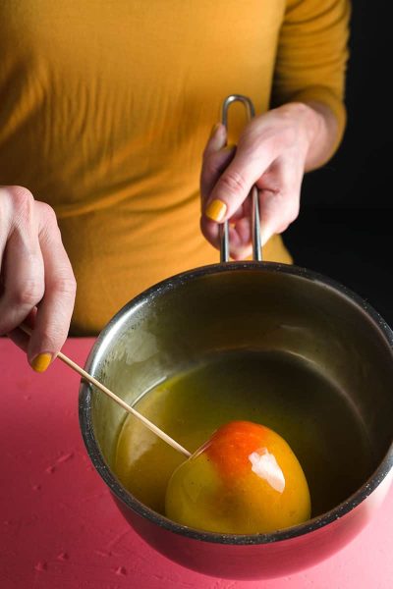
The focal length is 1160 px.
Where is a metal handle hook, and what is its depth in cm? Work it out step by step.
Location: (252, 192)
Edge pixels: (238, 94), (255, 259)
Size in pixels = √((255 − 238)² + (259 − 94)²) = 166 px
Physical size ≈ 10.3 cm
Depth = focal length × physical size ÷ size in pixels = 1160 × 10.3 ÷ 166 = 72.0 cm
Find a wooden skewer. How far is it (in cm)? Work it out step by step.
Location: (116, 398)
Edge pixels: (20, 325), (189, 456)
Size in pixels = √((189 − 20)² + (456 − 325)²) = 214 px
Physical size ≈ 11.7 cm
Depth = focal length × physical size ÷ size in pixels = 1160 × 11.7 ÷ 214 = 63.4 cm
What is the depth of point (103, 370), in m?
0.649
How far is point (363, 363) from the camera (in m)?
0.667
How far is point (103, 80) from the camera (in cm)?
80.0
